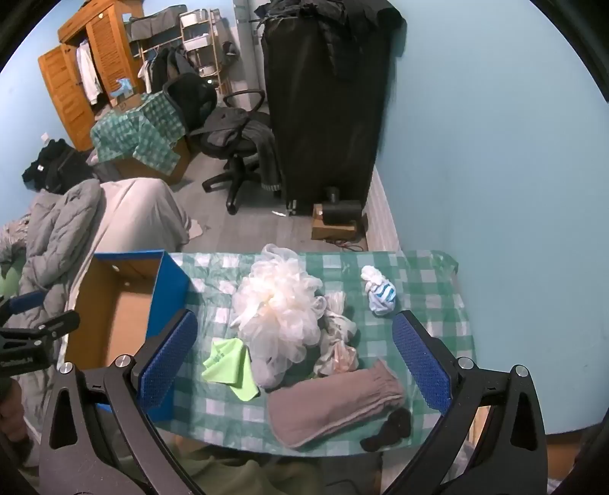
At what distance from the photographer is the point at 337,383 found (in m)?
0.296

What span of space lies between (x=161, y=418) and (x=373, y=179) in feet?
4.057

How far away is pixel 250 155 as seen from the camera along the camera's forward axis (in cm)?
122.2

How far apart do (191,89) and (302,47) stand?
86.7 centimetres

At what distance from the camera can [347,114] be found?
0.864 meters

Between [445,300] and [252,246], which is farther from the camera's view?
[252,246]

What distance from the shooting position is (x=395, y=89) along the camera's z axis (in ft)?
2.184

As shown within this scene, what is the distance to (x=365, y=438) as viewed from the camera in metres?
0.273

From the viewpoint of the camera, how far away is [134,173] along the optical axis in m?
1.577

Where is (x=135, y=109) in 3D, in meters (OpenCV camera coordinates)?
(-1.139, -0.976, 1.170)

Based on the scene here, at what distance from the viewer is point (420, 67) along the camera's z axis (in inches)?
17.73

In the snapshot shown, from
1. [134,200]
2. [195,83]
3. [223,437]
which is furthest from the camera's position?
[195,83]

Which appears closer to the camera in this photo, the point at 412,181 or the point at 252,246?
the point at 412,181

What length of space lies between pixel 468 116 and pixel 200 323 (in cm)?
67.6

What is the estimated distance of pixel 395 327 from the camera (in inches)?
4.05

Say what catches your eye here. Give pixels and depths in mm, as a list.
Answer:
- mitt (335, 403): 274 mm

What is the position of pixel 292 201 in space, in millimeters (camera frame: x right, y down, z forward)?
(-14, -262, 1365)

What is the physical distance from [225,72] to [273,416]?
2550mm
